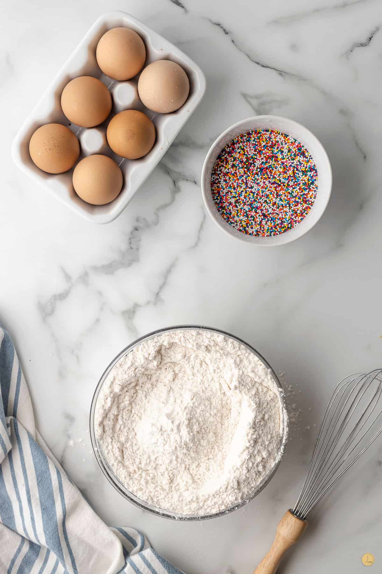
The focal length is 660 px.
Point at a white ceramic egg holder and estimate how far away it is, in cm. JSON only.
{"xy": [120, 103], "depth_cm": 59.8}
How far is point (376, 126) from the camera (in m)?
0.628
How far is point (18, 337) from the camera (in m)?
0.643
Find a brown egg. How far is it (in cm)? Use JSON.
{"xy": [121, 53], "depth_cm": 56.8}
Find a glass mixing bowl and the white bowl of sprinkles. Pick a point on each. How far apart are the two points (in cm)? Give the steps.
Glass mixing bowl: at (145, 504), depth ≈ 58.3 cm
White bowl of sprinkles: at (267, 180), depth ≈ 61.0 cm
Difference in the image plane ≈ 30.8 cm
Depth difference = 61.0 - 58.3 = 2.7 cm
Distance = √(difference in the image plane² + depth difference²) = √(30.8² + 2.7²) = 30.9 cm
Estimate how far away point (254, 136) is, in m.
0.608
